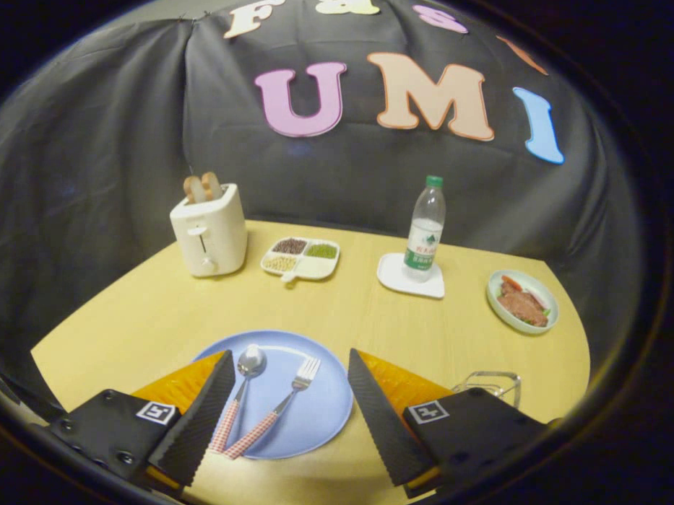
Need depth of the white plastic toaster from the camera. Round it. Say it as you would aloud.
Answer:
forty centimetres
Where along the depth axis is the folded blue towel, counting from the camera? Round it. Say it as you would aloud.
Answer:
can't see any folded blue towel
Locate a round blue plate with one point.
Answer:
(329, 407)
